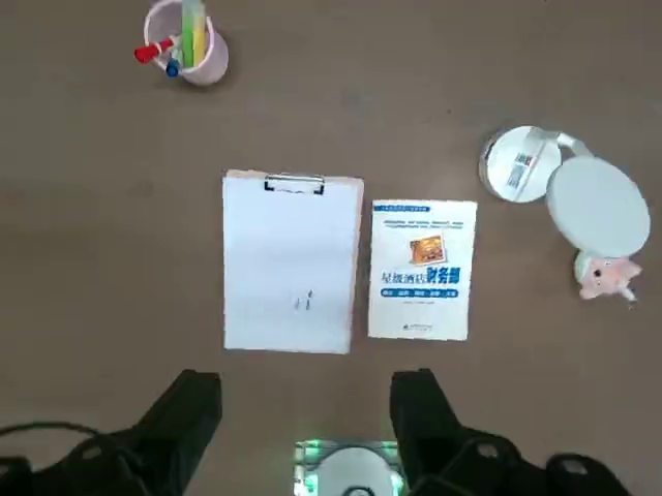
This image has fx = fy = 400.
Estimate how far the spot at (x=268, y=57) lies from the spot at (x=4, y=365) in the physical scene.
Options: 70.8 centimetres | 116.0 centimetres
70.8 centimetres
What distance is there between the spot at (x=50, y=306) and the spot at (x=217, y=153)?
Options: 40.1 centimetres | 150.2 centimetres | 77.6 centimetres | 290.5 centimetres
40.1 centimetres
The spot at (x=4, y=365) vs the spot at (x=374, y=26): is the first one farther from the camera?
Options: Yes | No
Yes
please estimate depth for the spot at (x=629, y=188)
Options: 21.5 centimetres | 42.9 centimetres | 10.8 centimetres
42.9 centimetres
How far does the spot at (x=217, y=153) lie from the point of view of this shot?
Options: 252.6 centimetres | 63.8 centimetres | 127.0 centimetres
63.8 centimetres
